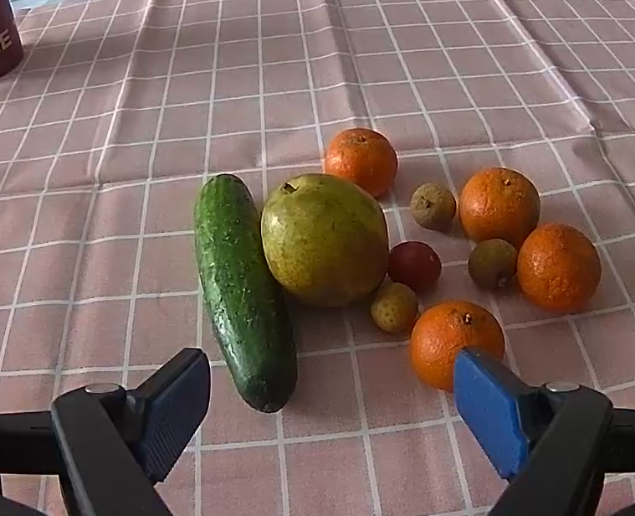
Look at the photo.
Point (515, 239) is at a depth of thirty-three centimetres.
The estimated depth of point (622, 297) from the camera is thirty-one centimetres.
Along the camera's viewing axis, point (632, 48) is forty-nine centimetres out.
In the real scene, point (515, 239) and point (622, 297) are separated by seven centimetres, point to point.
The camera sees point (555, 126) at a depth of forty-one centimetres.
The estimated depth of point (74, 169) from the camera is forty-one centimetres.
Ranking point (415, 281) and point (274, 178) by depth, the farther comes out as point (274, 178).
